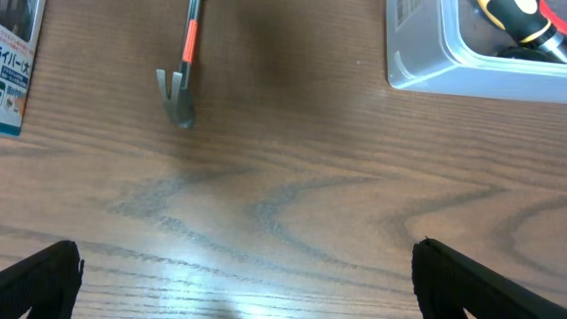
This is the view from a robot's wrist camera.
Which side of the long orange-red sticker at pixel (x=191, y=38) needs a block so the black rounded tool handle at pixel (x=511, y=6) can't slide sideways into it, right or left, from the camera's view?
Answer: Right.
Would sliding the long orange-red sticker at pixel (x=191, y=38) leftward in the image start closing the horizontal gap to the black rounded tool handle at pixel (x=511, y=6)?
Answer: No.
